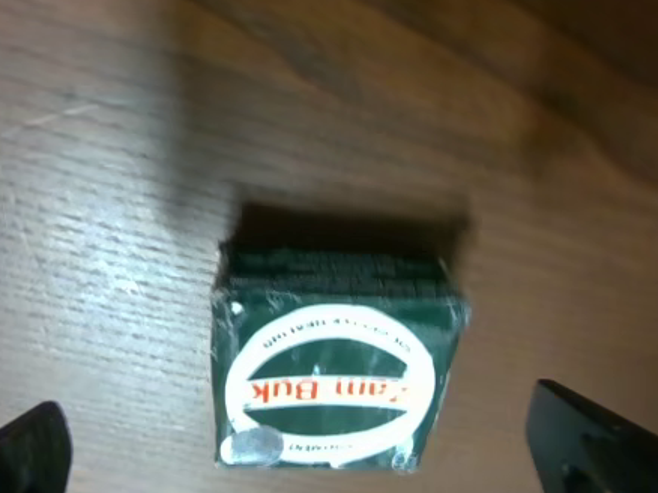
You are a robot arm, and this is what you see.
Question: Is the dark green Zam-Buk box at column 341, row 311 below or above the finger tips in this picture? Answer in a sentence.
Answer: The dark green Zam-Buk box at column 341, row 311 appears above the finger tips in the picture.

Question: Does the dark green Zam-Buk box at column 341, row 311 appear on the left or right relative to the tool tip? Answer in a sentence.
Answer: To bring the tool in line with the dark green Zam-Buk box at column 341, row 311, nudge it right.

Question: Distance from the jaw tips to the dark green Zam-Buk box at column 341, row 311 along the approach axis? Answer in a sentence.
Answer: Along the tool axis, the dark green Zam-Buk box at column 341, row 311 sits beyond the tool tip by 27 millimeters.

